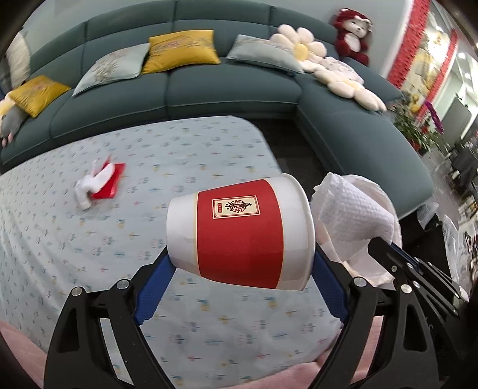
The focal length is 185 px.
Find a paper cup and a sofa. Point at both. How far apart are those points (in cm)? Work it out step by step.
Paper cup: pixel (239, 233), depth: about 9.9 cm
Sofa: pixel (208, 89), depth: about 73.7 cm
Difference in the image plane: about 52.2 cm
Depth difference = 73.7 - 9.9 = 63.8 cm
Distance = sqrt(difference in the image plane^2 + depth difference^2) = sqrt(52.2^2 + 63.8^2) = 82.4 cm
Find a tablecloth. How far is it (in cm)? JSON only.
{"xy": [178, 149], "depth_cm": 38.5}
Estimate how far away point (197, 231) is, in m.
0.10
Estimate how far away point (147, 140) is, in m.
0.39
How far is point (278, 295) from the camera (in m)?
0.24
